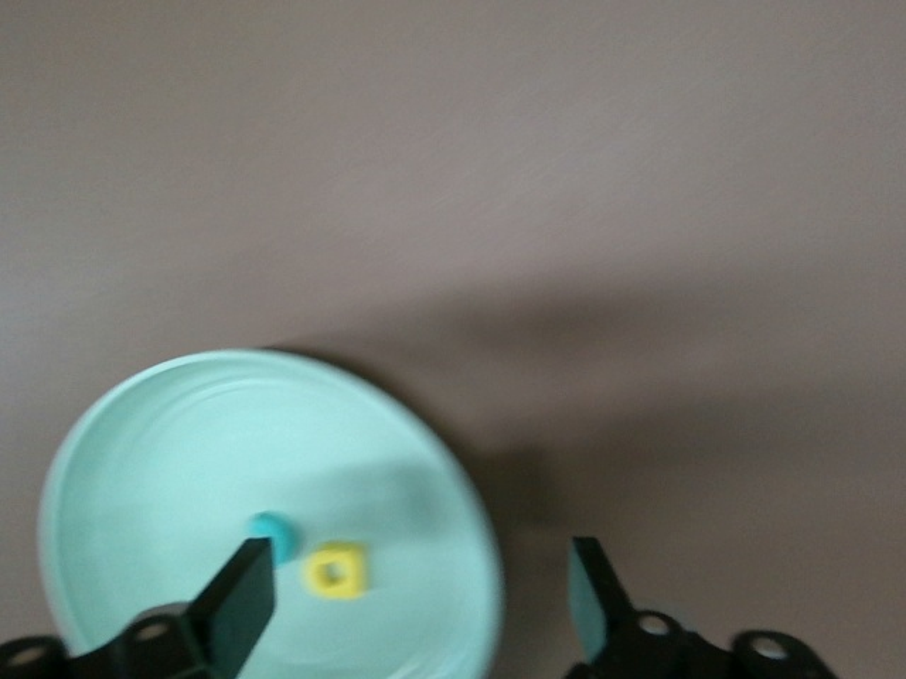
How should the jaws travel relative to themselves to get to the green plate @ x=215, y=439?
9.4 cm left, then 1.6 cm up, then 7.2 cm forward
